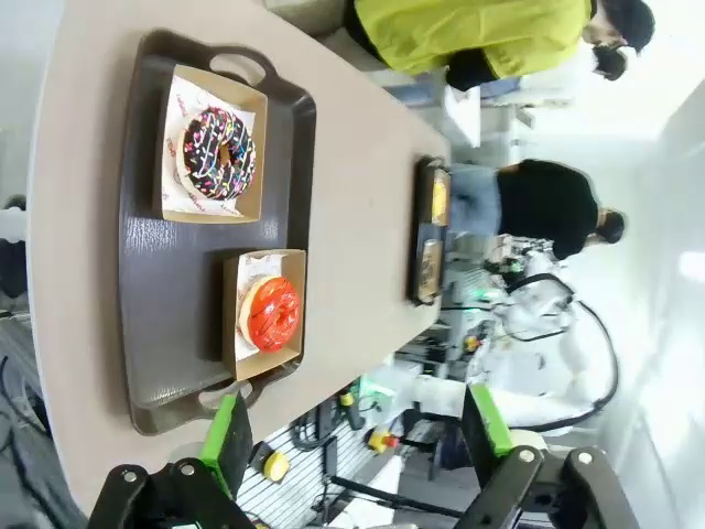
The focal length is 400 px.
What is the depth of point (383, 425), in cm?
127.1
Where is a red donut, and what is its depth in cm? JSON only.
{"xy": [270, 313], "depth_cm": 46.4}
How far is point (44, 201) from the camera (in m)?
0.247
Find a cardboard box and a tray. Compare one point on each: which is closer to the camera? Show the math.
Cardboard box: at (260, 363), depth ≈ 46.1 cm
Tray: at (170, 278), depth ≈ 37.2 cm
Compare the depths: 37.2 < 46.1
Closer: tray
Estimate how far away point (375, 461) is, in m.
1.330
